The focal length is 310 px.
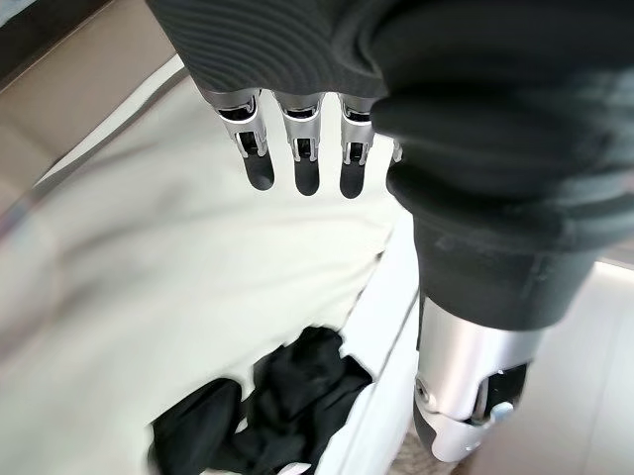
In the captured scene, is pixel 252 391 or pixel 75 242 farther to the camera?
pixel 252 391

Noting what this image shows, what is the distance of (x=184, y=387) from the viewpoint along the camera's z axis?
366 mm

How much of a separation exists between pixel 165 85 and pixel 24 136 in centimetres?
17.4

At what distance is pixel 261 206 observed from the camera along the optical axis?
1.278 feet

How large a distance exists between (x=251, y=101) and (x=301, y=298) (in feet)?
1.243

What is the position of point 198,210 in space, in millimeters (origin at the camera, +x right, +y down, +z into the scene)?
(-149, -58, 355)

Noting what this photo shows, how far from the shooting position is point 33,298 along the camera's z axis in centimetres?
31.5

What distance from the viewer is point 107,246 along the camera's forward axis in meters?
0.332

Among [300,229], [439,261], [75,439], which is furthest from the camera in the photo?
[300,229]

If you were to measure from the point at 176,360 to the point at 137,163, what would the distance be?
228mm

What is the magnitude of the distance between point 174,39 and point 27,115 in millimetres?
420

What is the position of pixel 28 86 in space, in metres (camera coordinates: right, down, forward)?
(-0.343, -0.200, 0.346)

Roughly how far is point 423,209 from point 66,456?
41.5 centimetres

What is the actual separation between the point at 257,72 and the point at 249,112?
0.165 feet

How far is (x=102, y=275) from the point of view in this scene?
321 millimetres

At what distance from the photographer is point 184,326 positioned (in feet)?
1.154

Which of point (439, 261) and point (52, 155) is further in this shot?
point (52, 155)

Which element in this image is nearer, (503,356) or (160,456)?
(503,356)

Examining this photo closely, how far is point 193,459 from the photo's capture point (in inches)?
14.51

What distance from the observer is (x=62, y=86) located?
0.359 meters

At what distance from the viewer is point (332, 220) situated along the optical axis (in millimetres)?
480

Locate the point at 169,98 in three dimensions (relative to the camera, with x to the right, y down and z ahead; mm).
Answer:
(-210, -215, 409)

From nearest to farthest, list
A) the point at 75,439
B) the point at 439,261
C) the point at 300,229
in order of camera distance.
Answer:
the point at 439,261
the point at 75,439
the point at 300,229
